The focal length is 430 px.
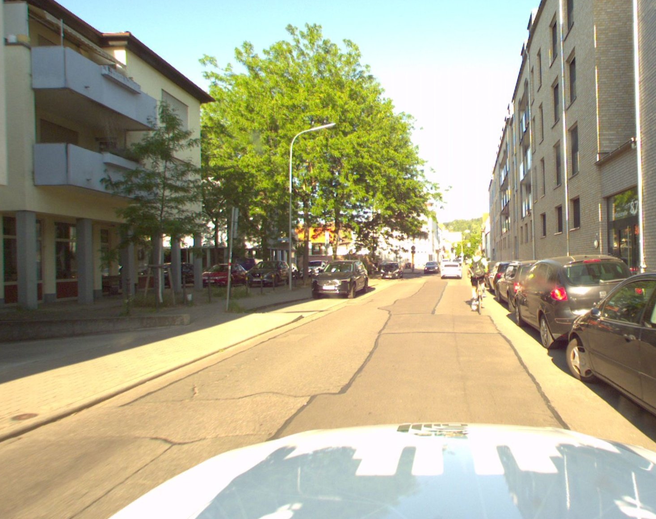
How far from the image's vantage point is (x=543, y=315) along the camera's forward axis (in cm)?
694

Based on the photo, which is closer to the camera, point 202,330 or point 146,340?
point 146,340

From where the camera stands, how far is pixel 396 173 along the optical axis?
2627cm

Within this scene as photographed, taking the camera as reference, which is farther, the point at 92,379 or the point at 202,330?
the point at 202,330

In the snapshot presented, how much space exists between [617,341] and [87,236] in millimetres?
16733

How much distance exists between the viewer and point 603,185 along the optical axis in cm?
1249

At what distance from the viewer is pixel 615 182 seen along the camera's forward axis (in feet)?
38.2

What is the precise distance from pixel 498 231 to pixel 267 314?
4684 centimetres

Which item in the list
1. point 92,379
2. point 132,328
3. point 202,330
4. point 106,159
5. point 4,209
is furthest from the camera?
point 106,159

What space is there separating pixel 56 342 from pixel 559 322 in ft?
34.7

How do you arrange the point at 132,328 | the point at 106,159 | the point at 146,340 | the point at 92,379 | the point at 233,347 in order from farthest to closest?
the point at 106,159
the point at 132,328
the point at 146,340
the point at 233,347
the point at 92,379

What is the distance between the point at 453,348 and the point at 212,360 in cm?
412

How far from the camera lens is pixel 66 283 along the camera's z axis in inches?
699

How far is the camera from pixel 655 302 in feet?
10.8

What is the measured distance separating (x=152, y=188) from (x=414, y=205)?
20.9 meters

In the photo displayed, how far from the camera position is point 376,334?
358 inches

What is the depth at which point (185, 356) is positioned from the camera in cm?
856

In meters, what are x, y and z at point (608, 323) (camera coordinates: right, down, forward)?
(2.96, 0.67, 4.05)

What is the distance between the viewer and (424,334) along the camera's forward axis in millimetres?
8703

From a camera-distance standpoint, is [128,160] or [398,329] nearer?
[398,329]

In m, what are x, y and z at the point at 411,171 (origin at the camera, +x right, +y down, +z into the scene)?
(7.08, -7.14, 35.03)

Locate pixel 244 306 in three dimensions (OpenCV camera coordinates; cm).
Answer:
(-264, 160, 1602)

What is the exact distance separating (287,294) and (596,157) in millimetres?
15289
